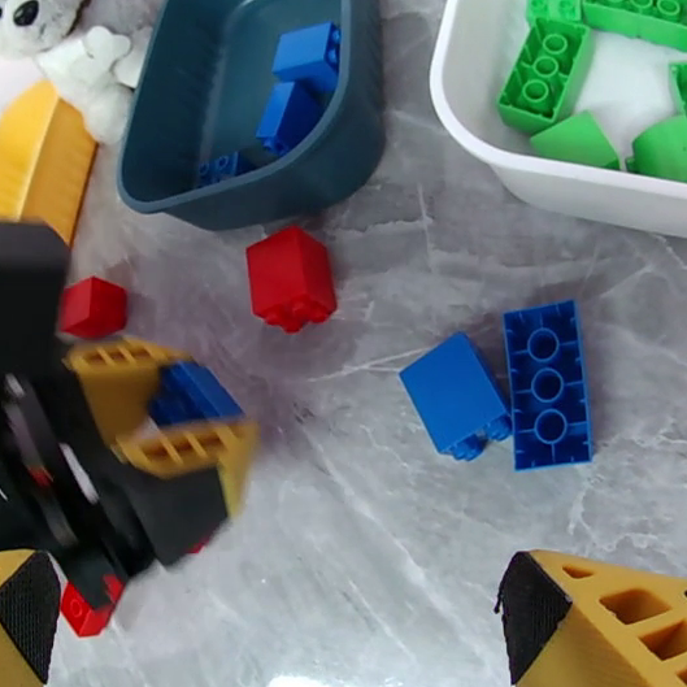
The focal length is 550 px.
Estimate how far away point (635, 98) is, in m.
0.20
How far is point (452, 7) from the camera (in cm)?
20.7
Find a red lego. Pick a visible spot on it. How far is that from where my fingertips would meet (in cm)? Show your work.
Where the fingertips would meet: pixel (287, 590), depth ≈ 9.0 cm
Red lego: pixel (287, 266), depth ≈ 26.9 cm
Forward = object depth − fingertip depth = 26.9 − 9.0 = 17.9 cm
Right of the fingertips ≈ 0.4 cm
Down from the fingertips ≈ -7.4 cm
Total distance = √(forward² + right² + down²) = √(17.9² + 0.4² + (-7.4)²) = 19.4 cm
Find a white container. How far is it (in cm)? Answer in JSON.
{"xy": [475, 49], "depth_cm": 22.2}
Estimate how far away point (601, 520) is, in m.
0.18
